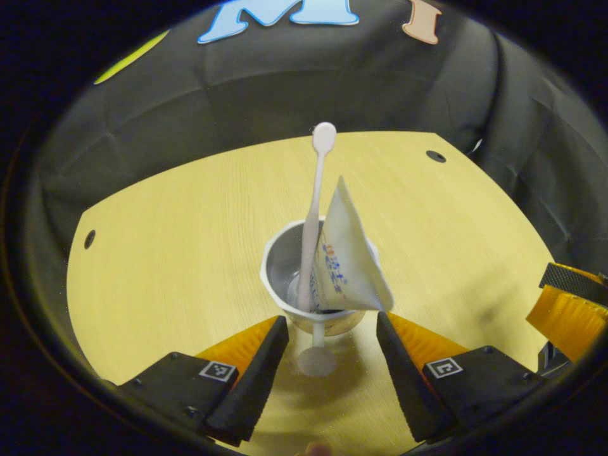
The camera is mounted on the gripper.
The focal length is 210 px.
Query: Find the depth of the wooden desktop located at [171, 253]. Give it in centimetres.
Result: 22.4
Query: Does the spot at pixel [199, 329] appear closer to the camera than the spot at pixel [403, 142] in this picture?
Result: Yes
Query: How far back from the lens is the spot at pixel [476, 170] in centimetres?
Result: 31.3
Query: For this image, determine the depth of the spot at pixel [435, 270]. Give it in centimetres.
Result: 19.4
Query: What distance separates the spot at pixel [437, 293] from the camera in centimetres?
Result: 17.7
